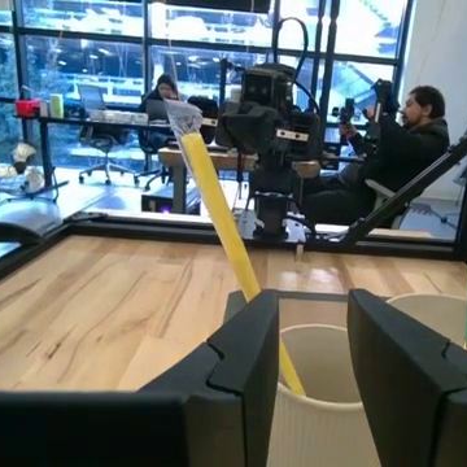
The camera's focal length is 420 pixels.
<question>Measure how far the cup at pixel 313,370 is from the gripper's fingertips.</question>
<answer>Close to 19.8 cm.</answer>
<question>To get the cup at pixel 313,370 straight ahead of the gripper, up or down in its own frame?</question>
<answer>The gripper should go down.</answer>
